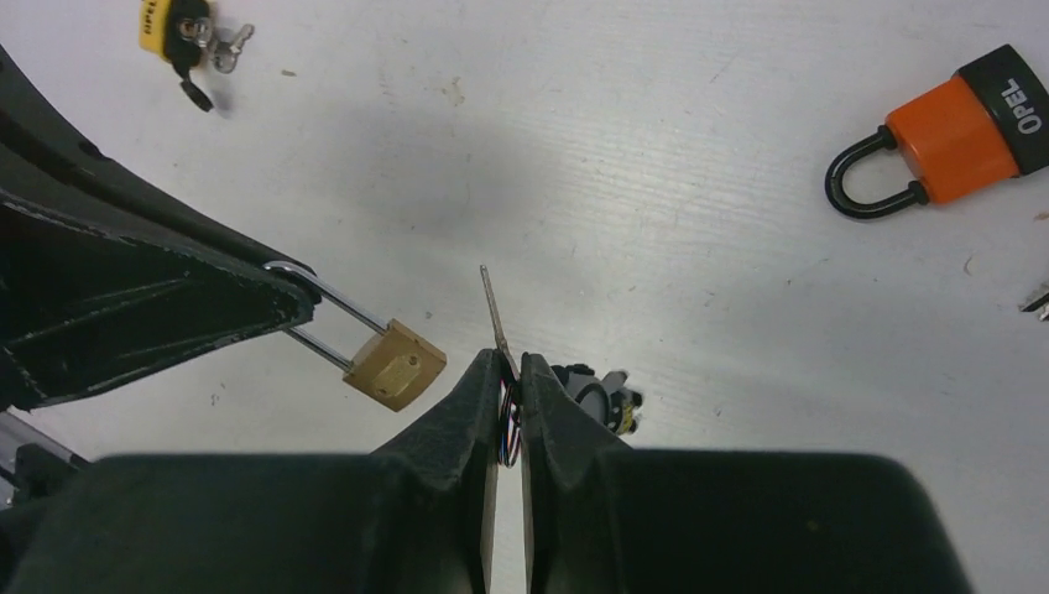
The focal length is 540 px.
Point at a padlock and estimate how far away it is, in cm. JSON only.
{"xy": [966, 133], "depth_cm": 19.6}
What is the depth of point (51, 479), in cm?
46.0
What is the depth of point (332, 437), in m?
0.351
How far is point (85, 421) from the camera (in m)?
0.460
